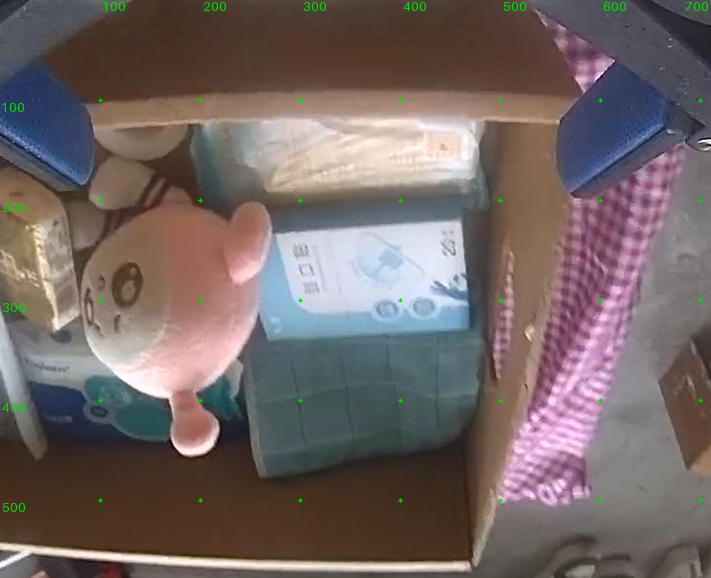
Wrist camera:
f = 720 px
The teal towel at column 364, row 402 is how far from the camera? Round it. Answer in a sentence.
Relative to the camera, the teal towel at column 364, row 402 sits at a depth of 40 cm.
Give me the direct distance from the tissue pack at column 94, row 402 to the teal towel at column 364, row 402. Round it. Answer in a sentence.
Going straight from the tissue pack at column 94, row 402 to the teal towel at column 364, row 402 covers 16 cm.
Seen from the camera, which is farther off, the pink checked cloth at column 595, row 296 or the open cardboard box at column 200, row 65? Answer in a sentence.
As for the pink checked cloth at column 595, row 296 and the open cardboard box at column 200, row 65, the farther away is the pink checked cloth.
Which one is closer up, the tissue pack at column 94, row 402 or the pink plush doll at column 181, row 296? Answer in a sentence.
For the tissue pack at column 94, row 402 versus the pink plush doll at column 181, row 296, closer to the camera is the pink plush doll.
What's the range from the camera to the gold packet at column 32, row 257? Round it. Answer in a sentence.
The z-distance from the camera to the gold packet at column 32, row 257 is 32 cm.
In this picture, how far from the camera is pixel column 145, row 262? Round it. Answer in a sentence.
The image puts pixel column 145, row 262 at a depth of 31 cm.
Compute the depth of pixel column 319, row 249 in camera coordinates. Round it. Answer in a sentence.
Pixel column 319, row 249 has a depth from the camera of 34 cm.
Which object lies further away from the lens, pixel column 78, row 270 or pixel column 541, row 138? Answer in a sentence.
Of the two, pixel column 78, row 270 and pixel column 541, row 138, the farther is pixel column 78, row 270.
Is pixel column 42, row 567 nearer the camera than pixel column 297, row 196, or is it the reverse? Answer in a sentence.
In the comparison between pixel column 42, row 567 and pixel column 297, row 196, the closer to the camera is pixel column 297, row 196.
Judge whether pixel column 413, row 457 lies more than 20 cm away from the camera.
Yes.
